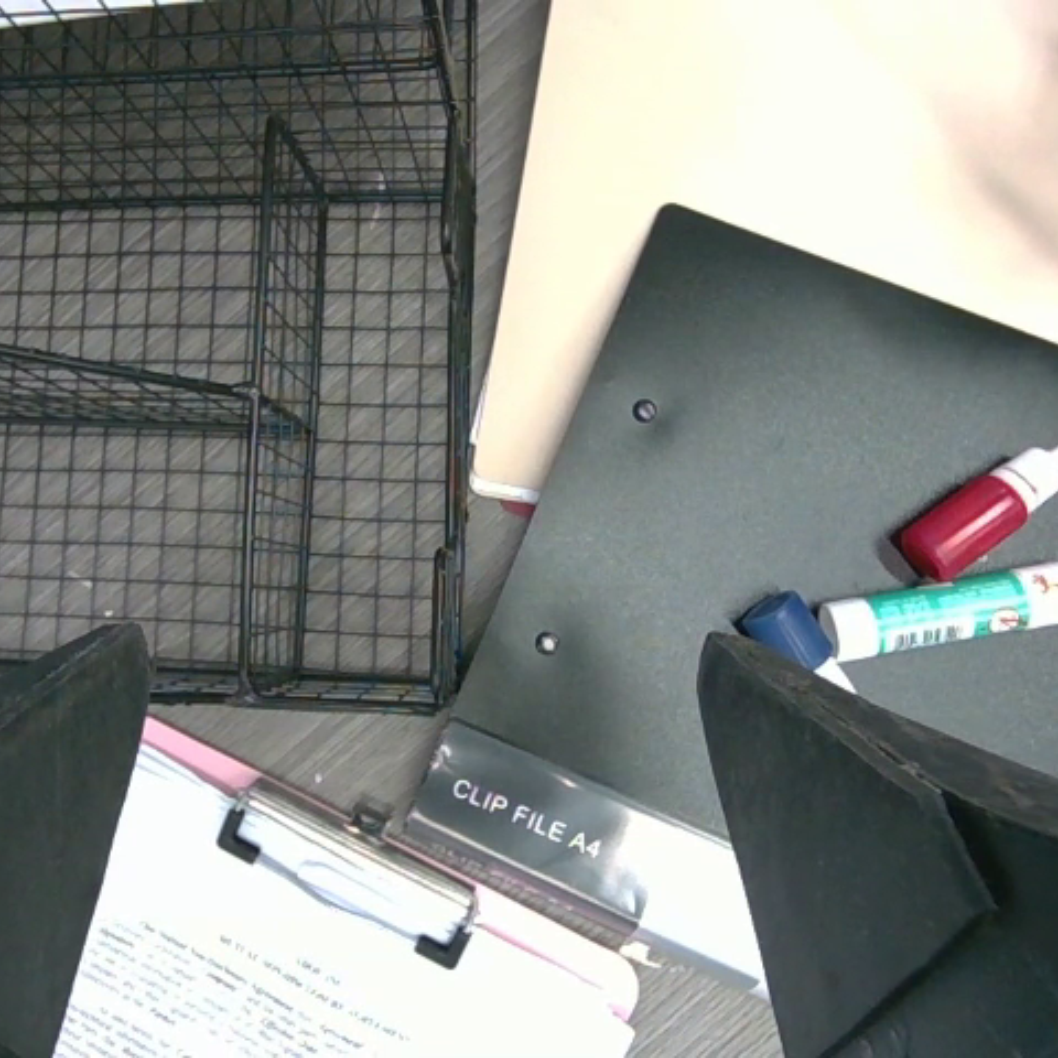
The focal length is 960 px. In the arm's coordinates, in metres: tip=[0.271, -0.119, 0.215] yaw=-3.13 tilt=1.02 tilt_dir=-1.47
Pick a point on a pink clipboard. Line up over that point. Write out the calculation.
Pink clipboard: at (530, 931)
Spot straight below the gripper: (496, 659)
Error right in the picture ~ 0.011 m
Error up in the picture ~ -0.094 m
Picture right, in the arm's axes = (cos(yaw), sin(yaw)) = (cos(-3.13), sin(-3.13)) = (-1.000, -0.012)
Picture up, in the arm's axes = (-sin(yaw), cos(yaw)) = (0.012, -1.000)
Move = error right * picture right + error up * picture up = 0.011 * (-1.000, -0.012) + (-0.094) * (0.012, -1.000) = (-0.012, 0.094) m
Goal = tip + move = (0.271, -0.119) + (-0.012, 0.094) = (0.259, -0.025) m
Length of the move = sqrt((-0.012)**2 + 0.094**2) = 0.095 m
Lined up to begin with (within 0.02 m)? 0.095 >= 0.02, so no
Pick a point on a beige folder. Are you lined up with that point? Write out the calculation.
Beige folder: at (997, 153)
Spot straight below the gripper: (496, 659)
Error right in the picture ~ 0.176 m
Error up in the picture ~ 0.174 m
Picture right, in the arm's axes = (cos(yaw), sin(yaw)) = (cos(-3.13), sin(-3.13)) = (-1.000, -0.012)
Picture up, in the arm's axes = (-sin(yaw), cos(yaw)) = (0.012, -1.000)
Move = error right * picture right + error up * picture up = 0.176 * (-1.000, -0.012) + 0.174 * (0.012, -1.000) = (-0.174, -0.176) m
Goal = tip + move = (0.271, -0.119) + (-0.174, -0.176) = (0.097, -0.295) m
Length of the move = sqrt((-0.174)**2 + (-0.176)**2) = 0.247 m
Lined up (within 0.02 m)? 0.247 >= 0.02, so no
